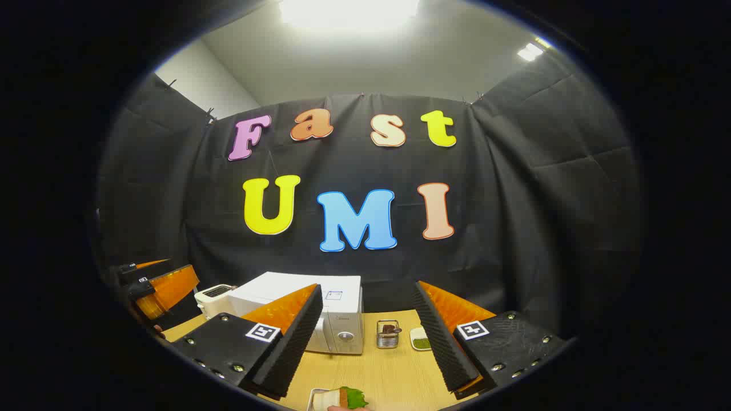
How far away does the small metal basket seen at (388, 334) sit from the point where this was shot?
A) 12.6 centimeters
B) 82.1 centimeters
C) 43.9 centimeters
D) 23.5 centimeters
C
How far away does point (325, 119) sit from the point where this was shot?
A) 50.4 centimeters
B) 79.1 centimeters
B
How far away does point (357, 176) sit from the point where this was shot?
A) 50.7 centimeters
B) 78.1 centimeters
B
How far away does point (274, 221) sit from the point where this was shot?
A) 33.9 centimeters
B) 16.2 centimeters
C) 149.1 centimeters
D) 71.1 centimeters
D
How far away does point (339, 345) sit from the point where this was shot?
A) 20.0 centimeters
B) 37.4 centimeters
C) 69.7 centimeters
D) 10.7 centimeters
B
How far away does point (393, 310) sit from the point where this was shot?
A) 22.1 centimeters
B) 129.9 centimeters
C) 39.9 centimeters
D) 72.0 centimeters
D
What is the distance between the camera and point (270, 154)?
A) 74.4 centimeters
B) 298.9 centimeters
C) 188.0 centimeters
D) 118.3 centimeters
A
